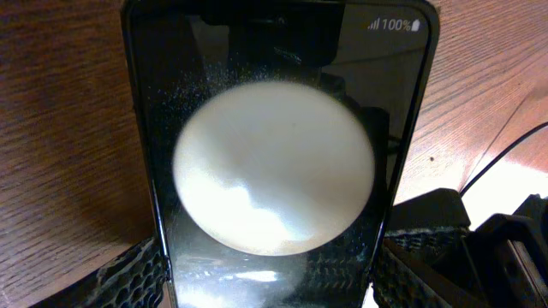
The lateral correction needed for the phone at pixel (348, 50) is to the right.
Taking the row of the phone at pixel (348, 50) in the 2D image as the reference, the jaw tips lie below it.
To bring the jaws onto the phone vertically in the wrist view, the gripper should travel 2.6 inches up.
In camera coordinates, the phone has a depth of 2.5 inches.
